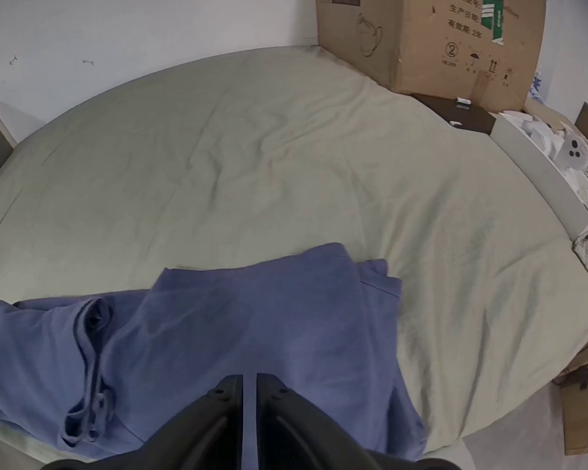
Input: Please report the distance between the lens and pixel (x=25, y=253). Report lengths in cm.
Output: Depth: 24.4cm.
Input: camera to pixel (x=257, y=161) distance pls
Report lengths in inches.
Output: Roughly 12.9in from the viewpoint.
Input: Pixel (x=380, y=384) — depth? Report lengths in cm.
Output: It's roughly 15.3cm from the lens.
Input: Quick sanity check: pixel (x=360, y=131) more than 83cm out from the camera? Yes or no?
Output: No.
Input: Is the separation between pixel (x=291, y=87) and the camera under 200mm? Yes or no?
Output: No.
